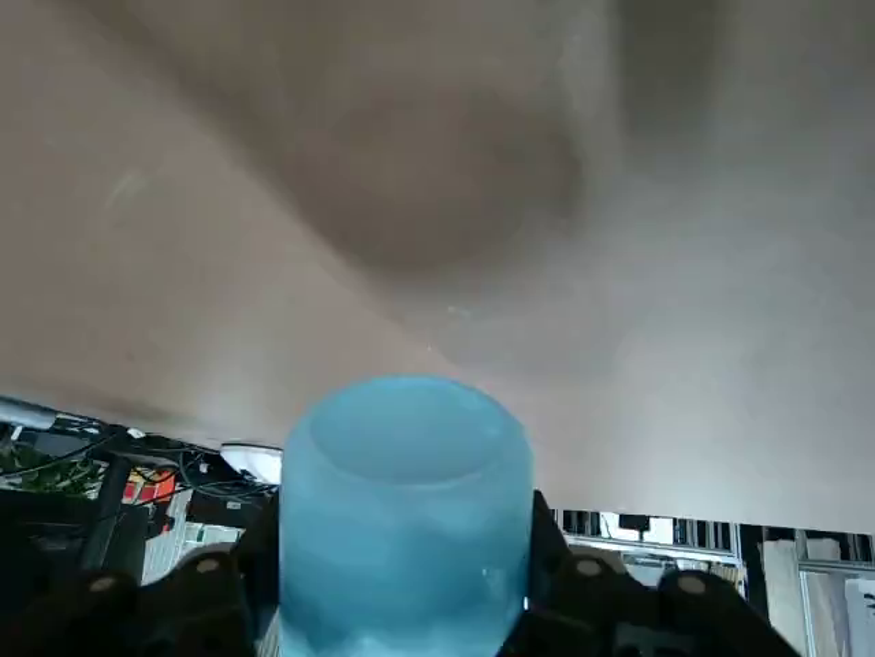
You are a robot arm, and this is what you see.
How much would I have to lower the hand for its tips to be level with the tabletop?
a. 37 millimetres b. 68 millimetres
b
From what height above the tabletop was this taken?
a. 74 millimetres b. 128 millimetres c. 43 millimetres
a
